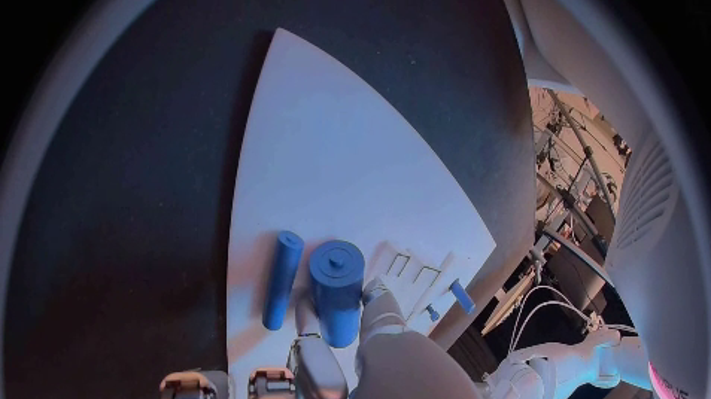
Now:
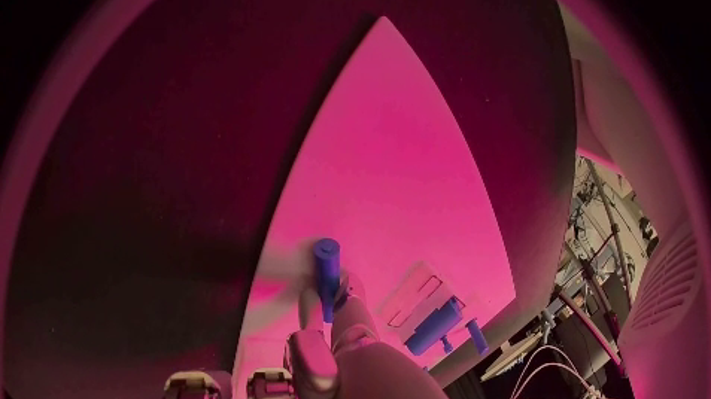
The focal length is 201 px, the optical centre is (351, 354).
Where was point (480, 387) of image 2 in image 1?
[483, 341]
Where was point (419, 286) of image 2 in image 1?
[387, 268]
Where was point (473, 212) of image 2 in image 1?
[427, 179]
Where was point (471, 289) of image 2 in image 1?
[445, 254]
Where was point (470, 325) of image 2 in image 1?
[453, 287]
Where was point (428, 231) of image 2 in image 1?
[384, 213]
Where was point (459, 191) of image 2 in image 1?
[407, 164]
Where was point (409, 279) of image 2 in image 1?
[376, 264]
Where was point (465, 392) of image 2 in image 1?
[469, 349]
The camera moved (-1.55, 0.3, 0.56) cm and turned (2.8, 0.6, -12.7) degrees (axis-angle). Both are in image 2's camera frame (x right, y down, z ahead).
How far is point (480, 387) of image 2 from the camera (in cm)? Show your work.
Match in image 1: (483, 341)
Lens distortion: too large to triangulate
Depth by eye ≈ 202.7 cm
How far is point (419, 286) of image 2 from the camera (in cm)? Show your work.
Match in image 1: (387, 268)
Lens distortion: too large to triangulate
Depth by eye ≈ 14.9 cm
